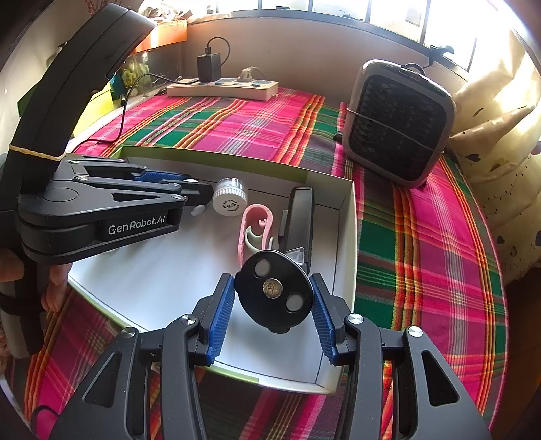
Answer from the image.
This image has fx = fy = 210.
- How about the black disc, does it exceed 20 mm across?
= Yes.
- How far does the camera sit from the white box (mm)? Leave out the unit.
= 142
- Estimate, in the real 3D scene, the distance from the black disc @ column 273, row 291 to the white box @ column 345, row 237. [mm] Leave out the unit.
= 68
